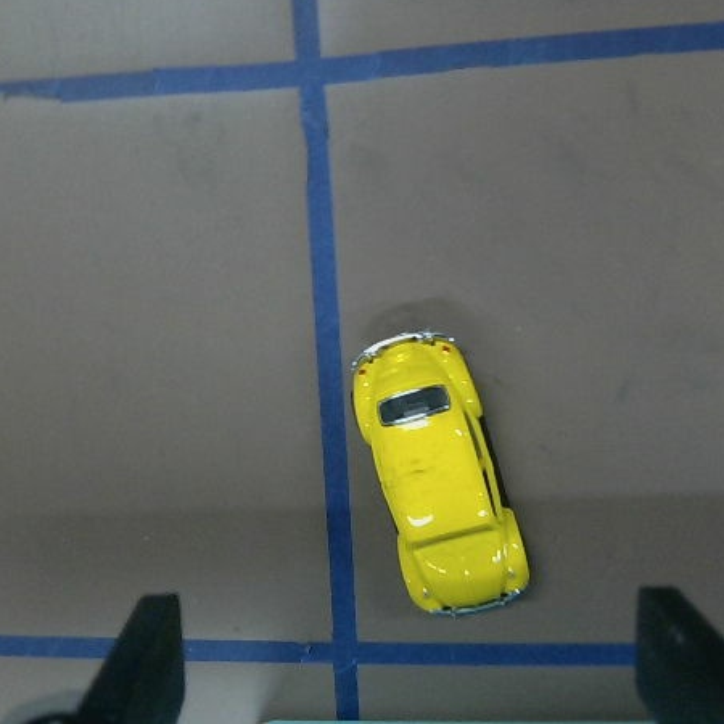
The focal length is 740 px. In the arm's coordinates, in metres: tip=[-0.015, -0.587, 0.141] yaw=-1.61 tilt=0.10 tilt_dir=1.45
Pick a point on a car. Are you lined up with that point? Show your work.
Car: pixel (415, 394)
Where the gripper would land: (413, 475)
Gap right in the picture ~ 0.001 m
Gap up in the picture ~ 0.028 m
Picture right, in the arm's axes = (cos(yaw), sin(yaw)) = (cos(-1.61), sin(-1.61)) = (-0.039, -0.999)
Picture up, in the arm's axes = (-sin(yaw), cos(yaw)) = (0.999, -0.039)
Move = gap right * picture right + gap up * picture up = 0.001 * (-0.039, -0.999) + 0.028 * (0.999, -0.039) = (0.028, -0.002) m
Goal = tip + move = (-0.015, -0.587) + (0.028, -0.002) = (0.013, -0.589) m
Length of the move = sqrt(0.028**2 + (-0.002)**2) = 0.028 m
Lined up (within 0.02 m)? 0.028 >= 0.02, so no
